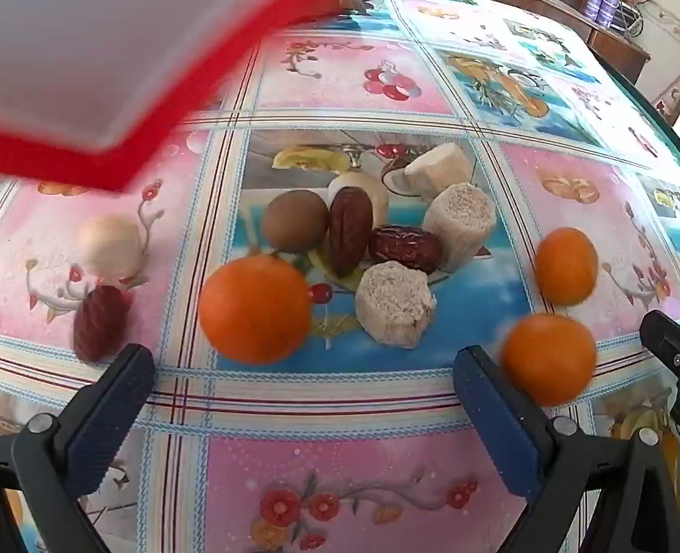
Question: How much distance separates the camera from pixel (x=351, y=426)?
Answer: 100 millimetres

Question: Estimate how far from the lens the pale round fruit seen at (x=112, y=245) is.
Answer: 117 millimetres

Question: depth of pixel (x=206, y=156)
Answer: 154 millimetres

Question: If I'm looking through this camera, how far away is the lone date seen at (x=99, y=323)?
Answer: 97 millimetres

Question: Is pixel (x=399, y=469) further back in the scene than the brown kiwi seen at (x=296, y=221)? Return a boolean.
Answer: false

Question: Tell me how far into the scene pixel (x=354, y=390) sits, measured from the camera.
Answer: 106 millimetres

